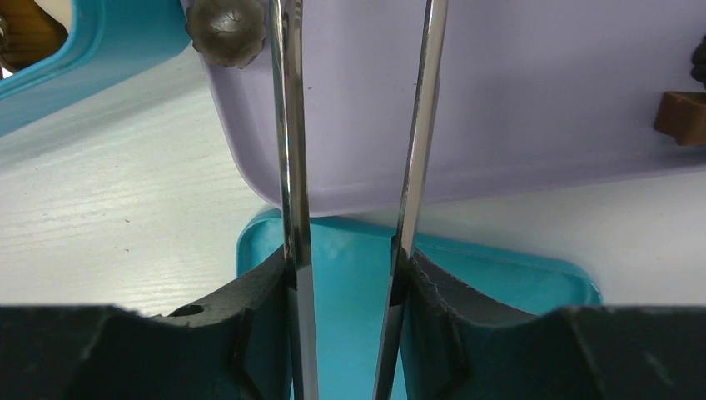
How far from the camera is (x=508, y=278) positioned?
0.183 m

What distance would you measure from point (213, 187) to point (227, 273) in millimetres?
54

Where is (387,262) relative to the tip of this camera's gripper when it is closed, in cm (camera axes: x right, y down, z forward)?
(2.1, 1.5, 3.8)

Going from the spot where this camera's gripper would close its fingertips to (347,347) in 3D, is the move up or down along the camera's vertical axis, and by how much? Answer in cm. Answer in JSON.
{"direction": "down", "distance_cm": 7.2}

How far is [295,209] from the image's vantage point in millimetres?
97

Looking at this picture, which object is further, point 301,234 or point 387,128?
point 387,128

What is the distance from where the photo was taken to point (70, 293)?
9.20 inches

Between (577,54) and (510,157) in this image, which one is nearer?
(577,54)

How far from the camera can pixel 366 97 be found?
0.502 feet

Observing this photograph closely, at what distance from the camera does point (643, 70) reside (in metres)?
0.135

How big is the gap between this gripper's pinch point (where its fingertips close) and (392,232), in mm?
37

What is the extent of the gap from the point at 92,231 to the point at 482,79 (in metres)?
0.223

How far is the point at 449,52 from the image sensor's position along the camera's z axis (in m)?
0.141

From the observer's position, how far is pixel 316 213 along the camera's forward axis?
17.3 centimetres

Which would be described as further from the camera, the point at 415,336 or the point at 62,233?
the point at 62,233

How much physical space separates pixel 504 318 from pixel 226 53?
0.413ft

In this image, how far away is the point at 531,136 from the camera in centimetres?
15.1

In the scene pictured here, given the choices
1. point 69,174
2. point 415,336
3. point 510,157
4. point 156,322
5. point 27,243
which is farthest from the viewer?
point 27,243

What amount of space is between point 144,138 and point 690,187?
25.1 cm

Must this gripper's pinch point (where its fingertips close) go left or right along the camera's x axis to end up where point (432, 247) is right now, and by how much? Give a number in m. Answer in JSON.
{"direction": "right", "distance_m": 0.042}

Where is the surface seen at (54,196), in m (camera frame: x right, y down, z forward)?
(-0.167, -0.003, 0.201)

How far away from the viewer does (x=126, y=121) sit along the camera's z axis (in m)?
0.175

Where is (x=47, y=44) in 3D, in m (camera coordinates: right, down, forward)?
(-0.114, -0.059, 0.134)

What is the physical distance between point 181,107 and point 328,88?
72mm

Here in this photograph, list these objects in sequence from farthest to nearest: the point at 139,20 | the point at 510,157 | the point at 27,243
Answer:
the point at 27,243
the point at 510,157
the point at 139,20

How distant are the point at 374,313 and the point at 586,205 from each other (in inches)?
4.72

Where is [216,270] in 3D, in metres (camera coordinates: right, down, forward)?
(-0.078, 0.040, 0.208)
